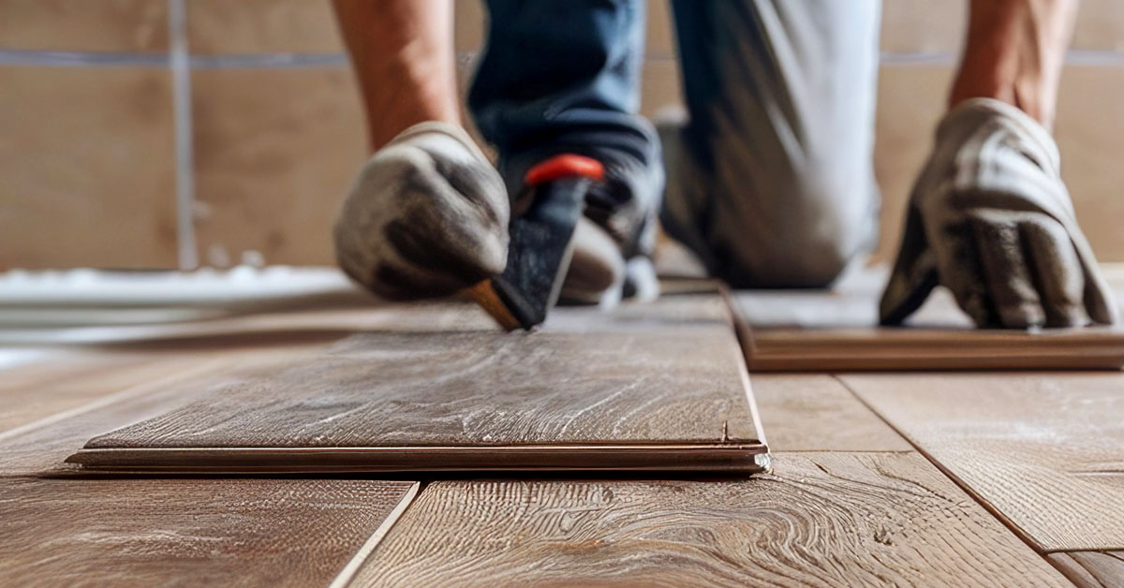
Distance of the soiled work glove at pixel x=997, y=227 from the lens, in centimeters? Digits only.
89.3
